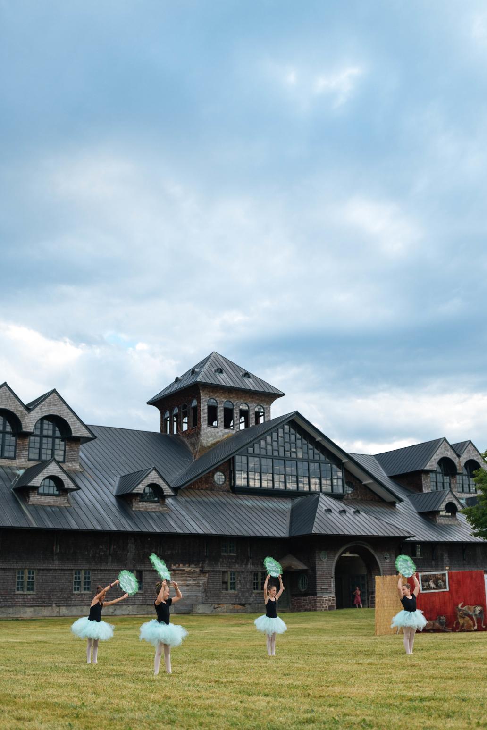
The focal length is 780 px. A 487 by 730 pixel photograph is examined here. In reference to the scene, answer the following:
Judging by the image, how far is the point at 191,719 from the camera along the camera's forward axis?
34.8ft

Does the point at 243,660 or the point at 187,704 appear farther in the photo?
the point at 243,660

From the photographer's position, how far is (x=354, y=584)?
158 feet

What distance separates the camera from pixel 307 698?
12.3 m

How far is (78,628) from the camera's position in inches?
677

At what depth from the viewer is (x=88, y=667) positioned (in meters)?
16.7

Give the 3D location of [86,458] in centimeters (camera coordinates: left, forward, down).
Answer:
(912, 4541, 546)

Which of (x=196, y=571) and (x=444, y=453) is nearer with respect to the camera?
(x=196, y=571)

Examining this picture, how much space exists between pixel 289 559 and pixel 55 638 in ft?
65.0

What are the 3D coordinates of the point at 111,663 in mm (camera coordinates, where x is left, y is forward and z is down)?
(2985, 17688, 6761)

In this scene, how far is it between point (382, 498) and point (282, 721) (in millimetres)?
43549

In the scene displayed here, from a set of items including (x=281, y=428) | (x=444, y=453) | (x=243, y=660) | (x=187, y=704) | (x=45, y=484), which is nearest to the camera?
(x=187, y=704)

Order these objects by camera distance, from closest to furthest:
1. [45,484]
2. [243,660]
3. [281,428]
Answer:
[243,660] < [45,484] < [281,428]

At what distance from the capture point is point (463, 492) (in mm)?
61906

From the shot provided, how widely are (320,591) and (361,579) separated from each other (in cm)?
570

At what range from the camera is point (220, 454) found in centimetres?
4784

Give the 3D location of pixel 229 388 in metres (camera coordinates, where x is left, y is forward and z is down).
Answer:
(1.00, 54.50, 1.61)

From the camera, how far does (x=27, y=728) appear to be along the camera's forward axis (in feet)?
33.1

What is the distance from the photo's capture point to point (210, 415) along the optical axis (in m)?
54.6

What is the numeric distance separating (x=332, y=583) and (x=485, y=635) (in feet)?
65.0

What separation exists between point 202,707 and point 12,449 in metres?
32.4

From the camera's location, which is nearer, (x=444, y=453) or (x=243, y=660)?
(x=243, y=660)

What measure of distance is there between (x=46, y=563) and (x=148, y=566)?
5.47 metres
